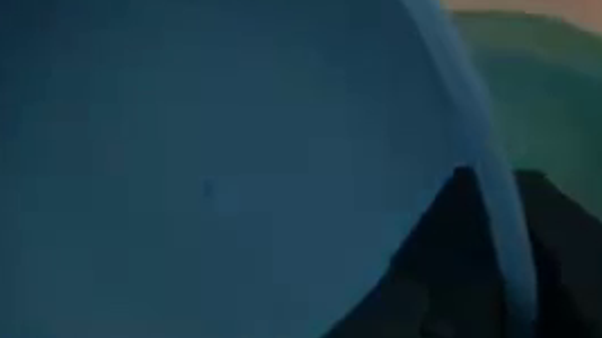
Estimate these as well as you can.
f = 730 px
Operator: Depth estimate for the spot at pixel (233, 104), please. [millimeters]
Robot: 133 millimeters.
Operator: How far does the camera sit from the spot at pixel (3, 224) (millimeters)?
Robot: 157 millimeters.
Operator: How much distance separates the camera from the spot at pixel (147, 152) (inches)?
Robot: 5.7 inches.
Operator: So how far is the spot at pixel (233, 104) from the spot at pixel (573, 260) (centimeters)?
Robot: 7.5 centimeters.
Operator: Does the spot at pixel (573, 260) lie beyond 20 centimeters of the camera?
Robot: No.
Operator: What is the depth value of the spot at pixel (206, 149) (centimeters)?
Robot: 13.9 centimeters.
